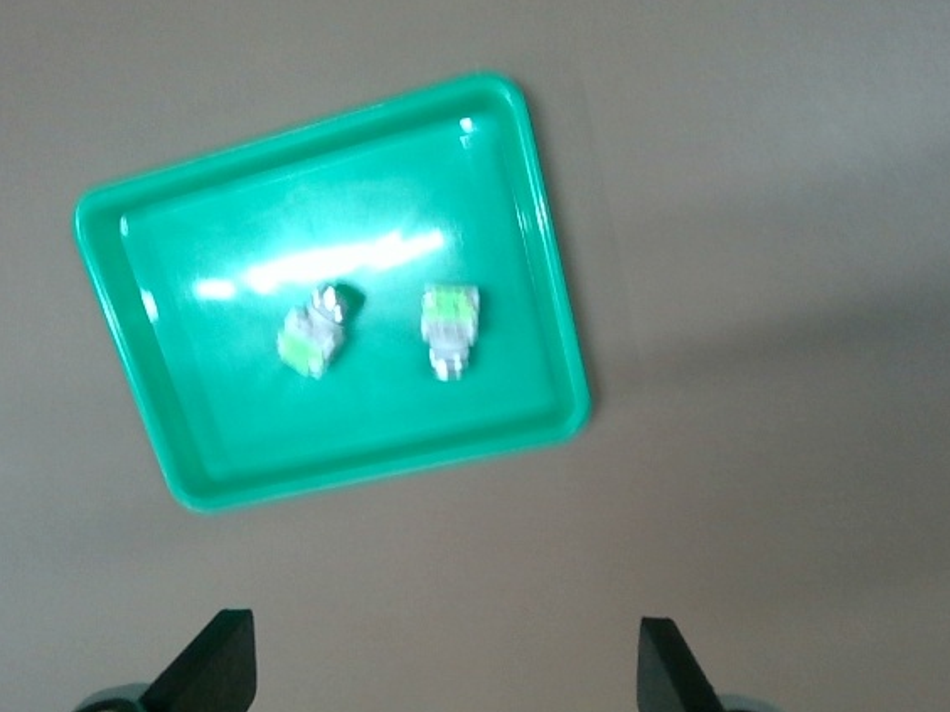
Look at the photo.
The green tray at pixel [403, 194] - right of the hand or not? Return a boolean.

False

What is the projected distance from the fingertips to the green tray at pixel [403, 194] along the approach direction, in cm? No need to be exact. Say it as you would aloud.

Thirty-two centimetres

